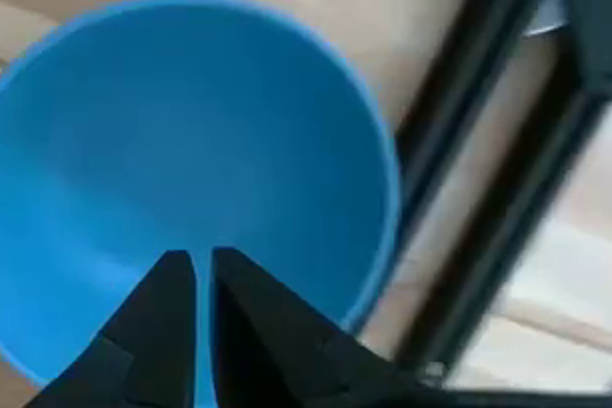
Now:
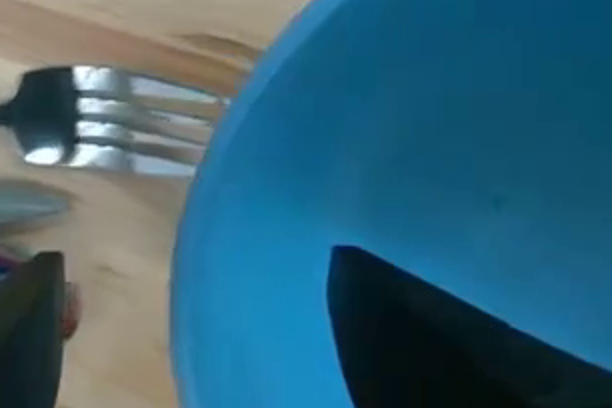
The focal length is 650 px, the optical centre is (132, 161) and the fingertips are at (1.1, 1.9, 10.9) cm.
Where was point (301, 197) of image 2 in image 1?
[29, 158]
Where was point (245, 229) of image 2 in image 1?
out of view
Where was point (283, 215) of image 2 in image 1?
[21, 167]
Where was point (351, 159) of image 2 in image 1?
[66, 135]
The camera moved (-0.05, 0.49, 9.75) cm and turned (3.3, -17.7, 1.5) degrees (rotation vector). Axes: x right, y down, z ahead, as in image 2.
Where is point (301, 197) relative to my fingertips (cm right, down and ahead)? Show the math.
Same point in image 1: (29, 158)
Lens distortion: small
Corrected for the turn = (29, 158) rotated by (-3.3, 17.7, -1.5) degrees = (232, 196)
Parallax in x = 232 − 301 = -69 px
Pixels from centre = 232 − 132 = 100 px
Depth = (focal length × move right − pixels from centre × move ahead) / parallax = (650 × (-0.05) − 100 × 9.75) / (-69) = (-32.5 − 975) / (-69) = -1007.5 / (-69) = 14.6 cm
Right of the camera = (x − centre x) × depth / focal length = (301 − 132) × 14.6 / 650 = 3.8 cm
Down from the camera = (y − centre y) × depth / focal length = (197 − 161) × 14.6 / 650 = 0.8 cm
From the fingertips = (right, down, depth) − fingertips = (3.8, 0.8, 14.6) − (1.1, 1.9, 10.9) = (2.7, -1.1, 3.7) cm
If I closed now, would that point be between the fingertips? no
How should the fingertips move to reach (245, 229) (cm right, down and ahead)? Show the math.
Same point in image 1: out of view, so can't triangulate
Estimated depth ≈ 14.2 cm
Right of the camera = (x − centre x) × depth / focal length = (245 − 132) × 14.2 / 650 = 2.5 cm
Down from the camera = (y − centre y) × depth / focal length = (229 − 161) × 14.2 / 650 = 1.5 cm
From the fingertips = (right, down, depth) − fingertips = (2.5, 1.5, 14.2) − (1.1, 1.9, 10.9) = (1.4, -0.4, 3.3) cm
If I closed now, would that point be between the fingertips? no
